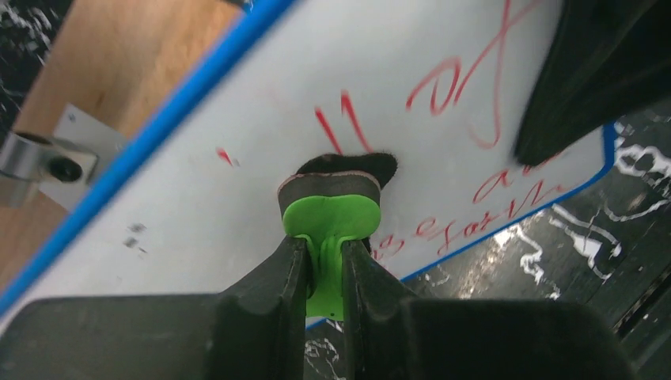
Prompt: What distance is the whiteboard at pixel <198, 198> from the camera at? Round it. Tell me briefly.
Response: Depth: 0.12 m.

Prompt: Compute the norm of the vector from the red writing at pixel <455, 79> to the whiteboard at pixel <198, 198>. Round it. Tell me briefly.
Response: Close to 0.09 m.

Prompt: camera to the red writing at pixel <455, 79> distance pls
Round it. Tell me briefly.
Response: Looks like 0.11 m.

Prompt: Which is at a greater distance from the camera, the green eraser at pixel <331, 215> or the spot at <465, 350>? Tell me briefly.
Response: The green eraser at pixel <331, 215> is the more distant one.

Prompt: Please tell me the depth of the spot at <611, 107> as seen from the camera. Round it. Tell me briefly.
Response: The camera is 0.12 m from the spot at <611, 107>.

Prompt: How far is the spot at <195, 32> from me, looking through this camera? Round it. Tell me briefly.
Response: The spot at <195, 32> sits about 0.34 m away.

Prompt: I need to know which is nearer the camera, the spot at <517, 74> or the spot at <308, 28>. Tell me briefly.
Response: It looks like the spot at <308, 28> is nearer.

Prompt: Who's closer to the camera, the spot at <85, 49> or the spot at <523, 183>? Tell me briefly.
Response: The closer one is the spot at <523, 183>.

